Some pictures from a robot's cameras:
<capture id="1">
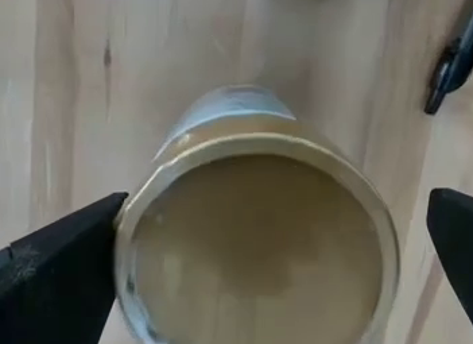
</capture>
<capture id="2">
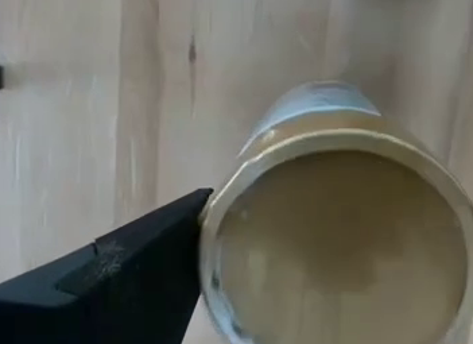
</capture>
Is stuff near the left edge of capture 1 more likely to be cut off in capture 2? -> no
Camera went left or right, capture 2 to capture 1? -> right
